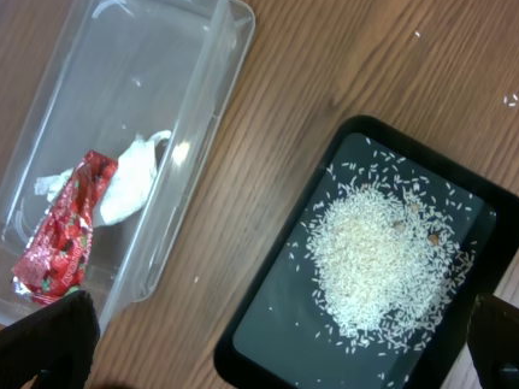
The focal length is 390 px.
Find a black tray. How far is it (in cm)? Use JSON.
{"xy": [272, 354], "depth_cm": 38.2}
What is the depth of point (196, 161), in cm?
39.3
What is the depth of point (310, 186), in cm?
38.5
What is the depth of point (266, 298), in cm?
38.4
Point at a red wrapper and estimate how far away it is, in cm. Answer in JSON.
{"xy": [49, 269], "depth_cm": 32.5}
